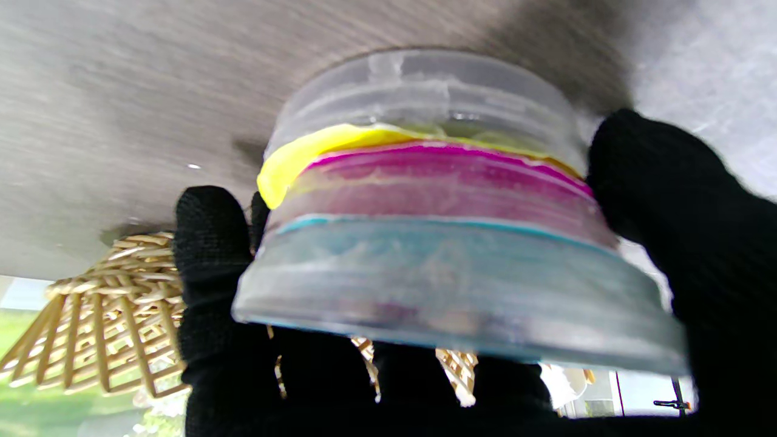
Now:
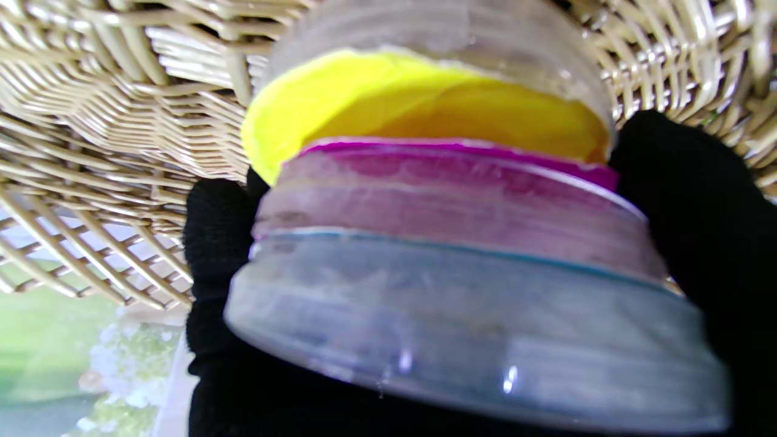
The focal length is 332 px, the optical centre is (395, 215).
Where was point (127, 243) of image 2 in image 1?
hidden
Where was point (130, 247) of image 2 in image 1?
hidden
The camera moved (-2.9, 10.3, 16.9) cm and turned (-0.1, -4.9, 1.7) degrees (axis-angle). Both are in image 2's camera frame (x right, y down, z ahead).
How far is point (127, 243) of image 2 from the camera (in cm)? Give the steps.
In image 1: hidden, so can't triangulate
Estimated depth: about 14.5 cm
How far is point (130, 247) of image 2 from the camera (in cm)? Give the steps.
In image 1: hidden, so can't triangulate
Estimated depth: about 14.5 cm
